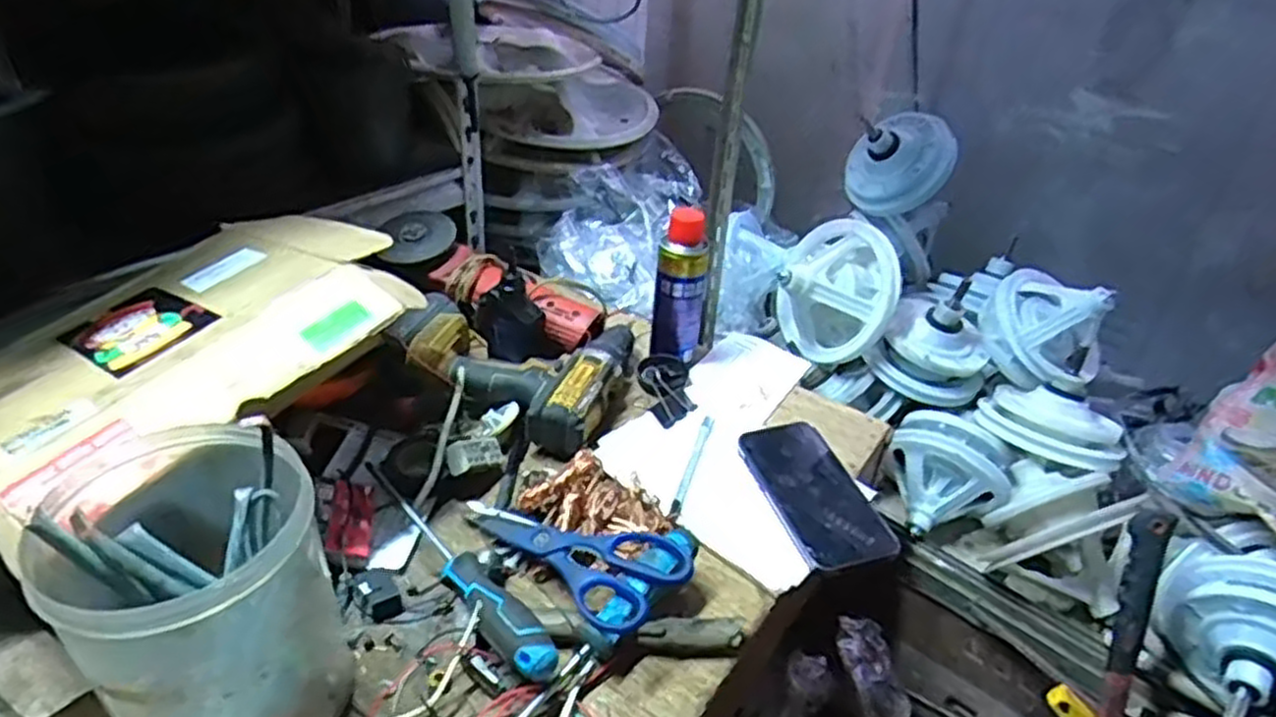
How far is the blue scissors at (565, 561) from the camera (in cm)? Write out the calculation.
Opposite edges: (466, 518), (692, 556)
Real size parallel to the image plane: about 17.1 cm
Size in the image = sqrt((692 - 466)^2 + (556 - 518)^2) = 229 px
Focal length: about 780 px
Distance from the camera = focal length * real size / size in the image = 780 * 17.1 / 229 = 58.2 cm
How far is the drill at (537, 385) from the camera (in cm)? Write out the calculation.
Opposite edges: (404, 348), (630, 374)
Real size parallel to the image plane: about 22.7 cm
Size in the image = sqrt((630 - 404)^2 + (374 - 348)^2) = 227 px
Distance from the camera = focal length * real size / size in the image = 780 * 22.7 / 227 = 78.0 cm
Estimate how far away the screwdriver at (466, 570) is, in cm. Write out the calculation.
Opposite edges: (368, 463), (552, 678)
Real size parallel to the image plane: about 20.9 cm
Size in the image = sqrt((552 - 368)^2 + (678 - 463)^2) = 283 px
Distance from the camera = focal length * real size / size in the image = 780 * 20.9 / 283 = 57.6 cm
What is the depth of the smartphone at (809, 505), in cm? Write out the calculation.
Opposite edges: (762, 428), (863, 564)
Real size parallel to the image plane: about 14.6 cm
Size in the image = sqrt((863 - 762)^2 + (564 - 428)^2) = 169 px
Distance from the camera = focal length * real size / size in the image = 780 * 14.6 / 169 = 67.4 cm
